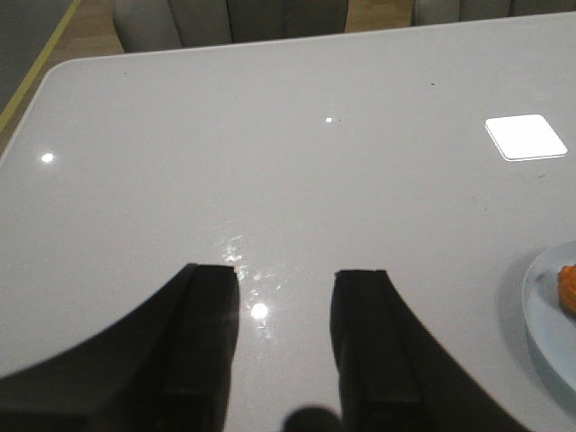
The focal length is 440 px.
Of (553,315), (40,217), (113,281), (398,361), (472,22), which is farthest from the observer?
(472,22)

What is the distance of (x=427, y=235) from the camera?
48.2 centimetres

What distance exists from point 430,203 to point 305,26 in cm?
64.9

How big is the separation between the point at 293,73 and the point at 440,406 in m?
0.698

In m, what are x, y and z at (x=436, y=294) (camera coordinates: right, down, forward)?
(0.144, 0.096, 0.432)

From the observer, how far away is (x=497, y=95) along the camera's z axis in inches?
25.65

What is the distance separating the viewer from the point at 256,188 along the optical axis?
548mm

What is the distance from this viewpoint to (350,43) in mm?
782

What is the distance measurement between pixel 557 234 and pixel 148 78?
0.631 metres

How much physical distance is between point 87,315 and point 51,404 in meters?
0.422

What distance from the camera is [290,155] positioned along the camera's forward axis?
0.587 m

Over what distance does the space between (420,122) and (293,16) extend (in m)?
0.530

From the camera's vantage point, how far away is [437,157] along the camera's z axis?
56.7 centimetres

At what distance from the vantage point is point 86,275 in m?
0.471

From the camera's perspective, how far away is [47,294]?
45.8 cm

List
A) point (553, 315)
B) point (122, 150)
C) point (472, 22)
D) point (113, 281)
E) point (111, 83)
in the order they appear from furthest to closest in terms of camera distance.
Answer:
point (472, 22), point (111, 83), point (122, 150), point (113, 281), point (553, 315)

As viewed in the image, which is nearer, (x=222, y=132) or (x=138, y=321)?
(x=138, y=321)

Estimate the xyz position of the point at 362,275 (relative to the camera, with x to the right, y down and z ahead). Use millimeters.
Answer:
(19, 20, 113)

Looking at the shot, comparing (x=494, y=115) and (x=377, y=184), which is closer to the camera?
(x=377, y=184)

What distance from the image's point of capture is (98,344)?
7.8 centimetres

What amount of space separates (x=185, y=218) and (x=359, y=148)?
244 mm

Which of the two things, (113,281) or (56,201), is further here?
(56,201)

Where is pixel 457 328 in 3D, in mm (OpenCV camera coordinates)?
(155, 121, 407)
